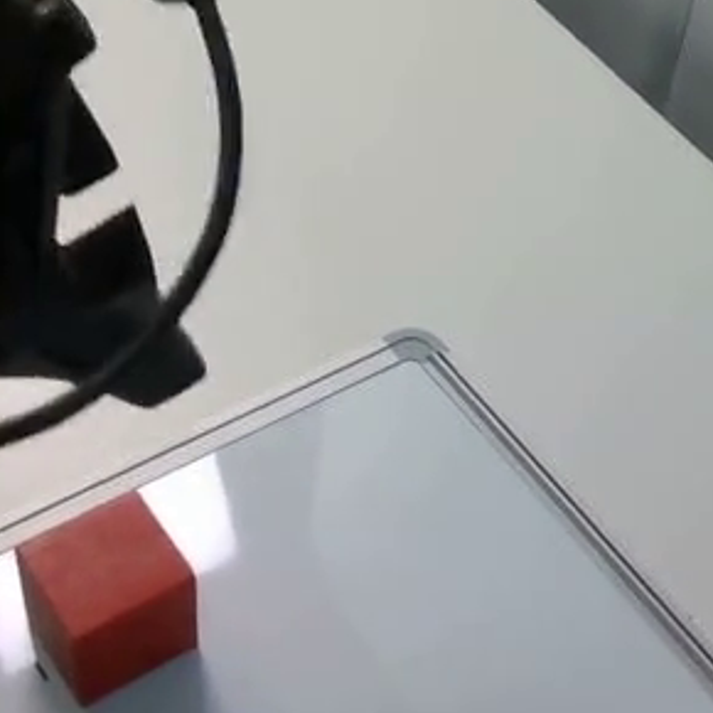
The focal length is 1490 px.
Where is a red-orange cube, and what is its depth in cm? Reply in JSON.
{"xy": [109, 583], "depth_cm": 56.4}
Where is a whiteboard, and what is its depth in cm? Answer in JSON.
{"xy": [424, 633], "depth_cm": 63.1}
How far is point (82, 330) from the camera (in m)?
0.403
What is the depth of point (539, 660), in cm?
63.2
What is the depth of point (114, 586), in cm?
56.4
